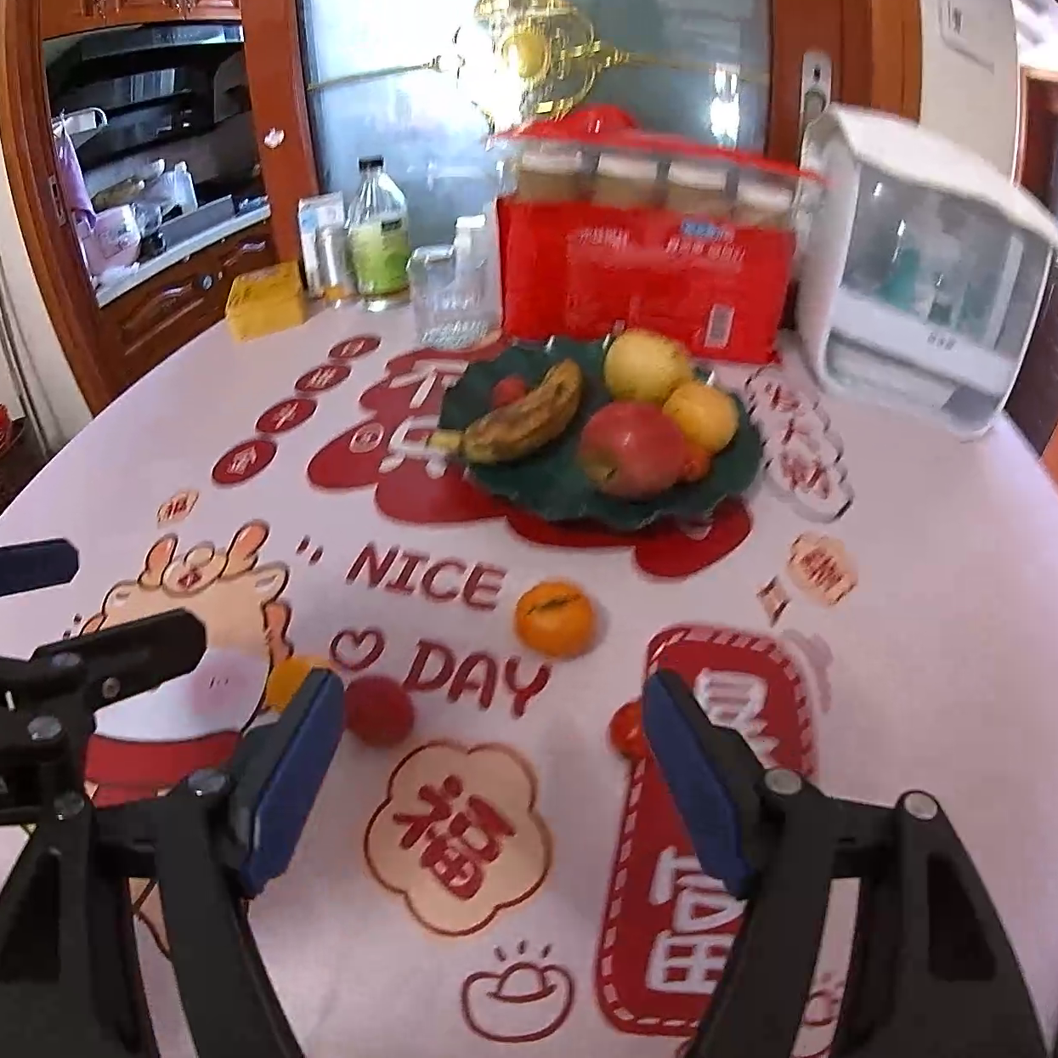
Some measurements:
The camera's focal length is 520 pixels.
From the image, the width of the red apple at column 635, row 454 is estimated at 6.0 cm.
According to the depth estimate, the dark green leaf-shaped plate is 33.7 cm from the camera.
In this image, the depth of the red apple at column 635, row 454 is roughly 28.5 cm.
